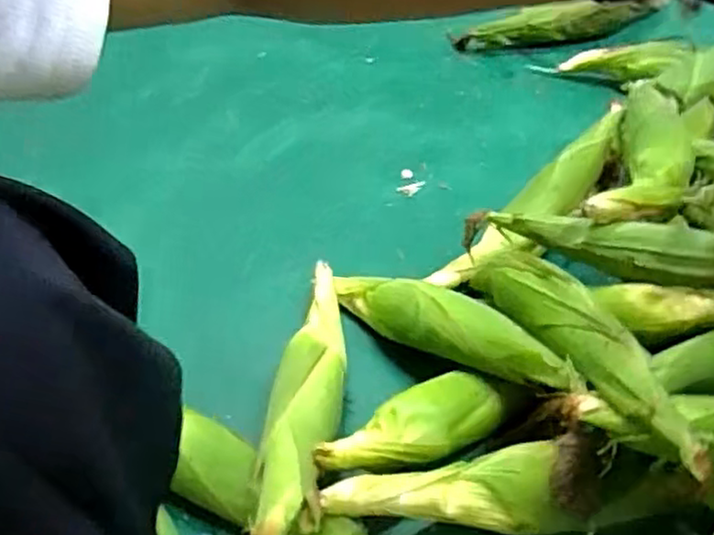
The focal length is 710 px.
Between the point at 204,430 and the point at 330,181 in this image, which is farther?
the point at 330,181

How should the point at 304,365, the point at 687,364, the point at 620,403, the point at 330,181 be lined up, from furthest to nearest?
the point at 330,181
the point at 304,365
the point at 687,364
the point at 620,403

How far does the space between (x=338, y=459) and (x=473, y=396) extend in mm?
133

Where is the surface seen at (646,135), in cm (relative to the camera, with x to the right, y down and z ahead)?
(30.1, -13.7, 73.7)

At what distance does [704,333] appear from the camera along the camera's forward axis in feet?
1.941

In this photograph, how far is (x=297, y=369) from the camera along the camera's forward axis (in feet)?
2.072

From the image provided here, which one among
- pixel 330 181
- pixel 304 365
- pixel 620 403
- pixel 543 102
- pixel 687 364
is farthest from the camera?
pixel 543 102

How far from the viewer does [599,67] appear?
1.038 meters

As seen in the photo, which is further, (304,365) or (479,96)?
(479,96)

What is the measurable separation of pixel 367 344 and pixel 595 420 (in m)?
0.284

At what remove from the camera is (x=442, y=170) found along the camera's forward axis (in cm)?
93.5

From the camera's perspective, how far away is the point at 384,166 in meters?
0.924

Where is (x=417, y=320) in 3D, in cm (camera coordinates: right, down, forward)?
(5.7, 5.0, 66.8)

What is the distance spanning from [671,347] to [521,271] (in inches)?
5.51

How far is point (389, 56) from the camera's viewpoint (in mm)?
1070

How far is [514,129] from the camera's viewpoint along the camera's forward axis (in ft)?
3.257

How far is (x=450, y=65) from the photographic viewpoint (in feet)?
3.573

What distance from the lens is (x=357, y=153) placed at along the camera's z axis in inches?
37.27

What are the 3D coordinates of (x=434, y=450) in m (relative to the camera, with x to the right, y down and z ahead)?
(0.065, 0.153, 0.594)

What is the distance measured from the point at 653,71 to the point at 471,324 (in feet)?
1.840

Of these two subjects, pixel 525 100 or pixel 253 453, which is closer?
pixel 253 453

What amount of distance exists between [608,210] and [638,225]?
0.033 m

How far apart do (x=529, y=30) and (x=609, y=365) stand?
28.28 inches
